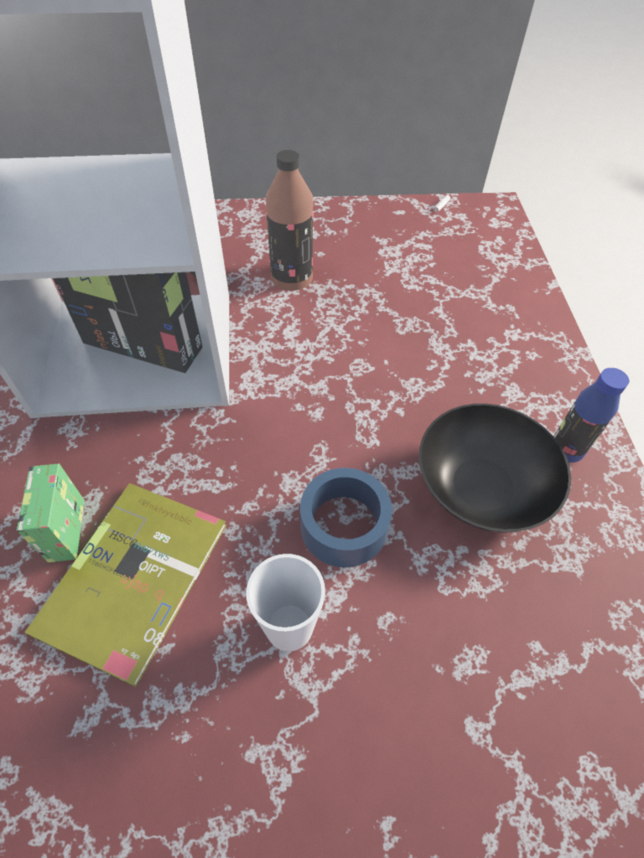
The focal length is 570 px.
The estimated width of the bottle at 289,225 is 2.5in.
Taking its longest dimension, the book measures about 7.4in.
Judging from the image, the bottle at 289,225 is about 8.0in long.
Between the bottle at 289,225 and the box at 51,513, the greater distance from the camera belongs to the bottle.
